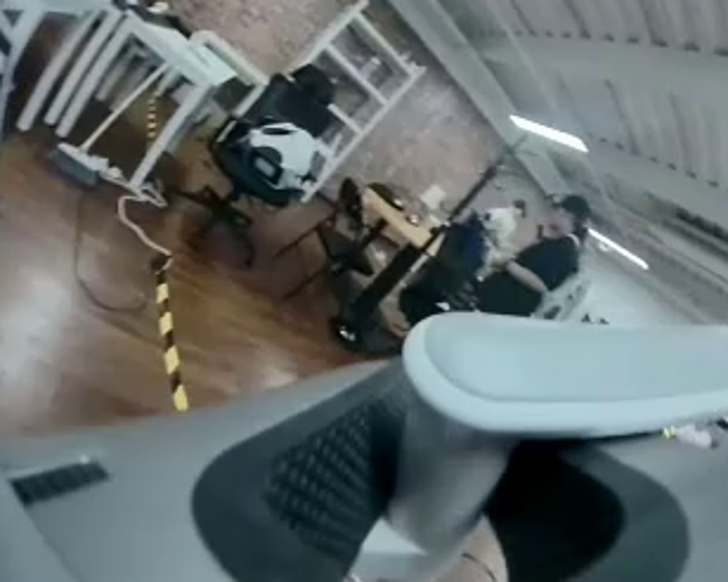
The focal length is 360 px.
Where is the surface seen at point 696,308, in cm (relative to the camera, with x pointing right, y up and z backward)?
(455.4, -56.4, -380.0)

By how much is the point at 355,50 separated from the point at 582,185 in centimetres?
376.9

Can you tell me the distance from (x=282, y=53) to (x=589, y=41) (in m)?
3.31

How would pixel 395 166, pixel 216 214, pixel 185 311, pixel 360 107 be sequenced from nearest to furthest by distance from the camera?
pixel 185 311 < pixel 216 214 < pixel 360 107 < pixel 395 166

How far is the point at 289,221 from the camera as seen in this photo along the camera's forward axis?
3265mm

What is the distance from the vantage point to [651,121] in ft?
8.06

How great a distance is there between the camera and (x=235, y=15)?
10.306 feet

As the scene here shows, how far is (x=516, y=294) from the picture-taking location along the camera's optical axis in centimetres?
191.2

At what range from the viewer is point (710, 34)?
115.8cm

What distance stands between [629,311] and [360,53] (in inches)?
197.67

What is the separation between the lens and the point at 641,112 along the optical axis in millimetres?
2453

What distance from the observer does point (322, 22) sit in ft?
11.11

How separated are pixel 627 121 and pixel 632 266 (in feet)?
8.08

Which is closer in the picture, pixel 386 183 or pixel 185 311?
pixel 185 311

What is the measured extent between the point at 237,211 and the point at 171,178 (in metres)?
0.53

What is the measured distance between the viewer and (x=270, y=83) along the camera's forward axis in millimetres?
2184

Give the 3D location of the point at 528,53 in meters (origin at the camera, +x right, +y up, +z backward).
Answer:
(1.618, 2.368, -2.797)

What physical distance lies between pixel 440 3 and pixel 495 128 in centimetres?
204.5

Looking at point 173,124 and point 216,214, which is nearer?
point 173,124

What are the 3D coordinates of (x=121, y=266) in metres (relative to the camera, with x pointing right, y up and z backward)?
(-1.122, 0.060, -1.585)

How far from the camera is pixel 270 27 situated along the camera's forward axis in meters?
3.31

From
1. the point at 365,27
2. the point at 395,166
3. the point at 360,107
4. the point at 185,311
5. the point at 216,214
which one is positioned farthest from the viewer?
the point at 395,166

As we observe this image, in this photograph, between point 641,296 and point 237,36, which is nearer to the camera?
point 237,36
